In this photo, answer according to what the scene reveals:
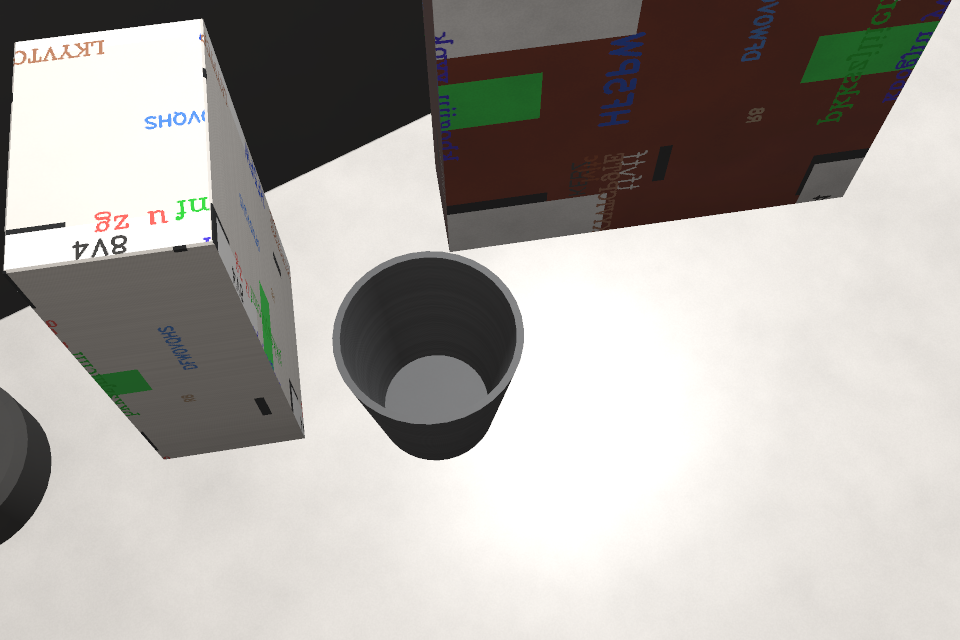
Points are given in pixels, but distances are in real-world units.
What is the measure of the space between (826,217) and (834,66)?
11.3cm

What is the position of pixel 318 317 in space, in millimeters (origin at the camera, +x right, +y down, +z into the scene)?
(-79, -1, 504)

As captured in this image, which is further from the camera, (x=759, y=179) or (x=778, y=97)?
(x=759, y=179)

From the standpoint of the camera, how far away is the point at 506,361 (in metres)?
0.434

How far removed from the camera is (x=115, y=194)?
327mm

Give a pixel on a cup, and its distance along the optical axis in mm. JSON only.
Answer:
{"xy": [429, 350], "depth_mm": 487}

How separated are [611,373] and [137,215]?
0.244m

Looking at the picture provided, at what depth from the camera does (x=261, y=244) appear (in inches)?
16.73

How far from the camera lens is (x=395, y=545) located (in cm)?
45.4

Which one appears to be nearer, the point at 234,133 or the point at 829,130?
the point at 234,133

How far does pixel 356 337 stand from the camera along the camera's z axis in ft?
1.428

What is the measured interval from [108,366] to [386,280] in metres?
0.116

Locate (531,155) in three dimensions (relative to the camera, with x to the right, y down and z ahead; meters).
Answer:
(0.023, -0.072, 0.455)

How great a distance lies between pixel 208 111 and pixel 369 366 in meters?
0.149

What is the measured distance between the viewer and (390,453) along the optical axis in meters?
0.473

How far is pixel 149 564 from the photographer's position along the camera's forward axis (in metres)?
0.451

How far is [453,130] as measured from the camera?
0.431 meters

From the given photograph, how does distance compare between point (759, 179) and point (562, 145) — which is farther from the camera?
point (759, 179)
